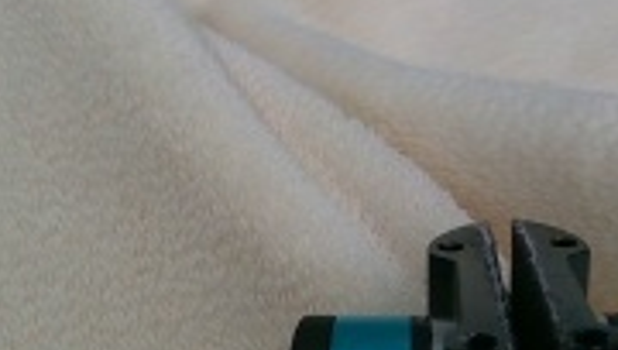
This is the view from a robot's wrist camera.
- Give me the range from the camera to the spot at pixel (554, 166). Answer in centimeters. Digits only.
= 12.2
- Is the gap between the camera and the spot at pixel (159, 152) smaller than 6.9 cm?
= no
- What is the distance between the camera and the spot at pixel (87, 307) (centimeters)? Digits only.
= 14.6
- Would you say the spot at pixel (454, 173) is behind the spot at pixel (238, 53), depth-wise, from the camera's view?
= no
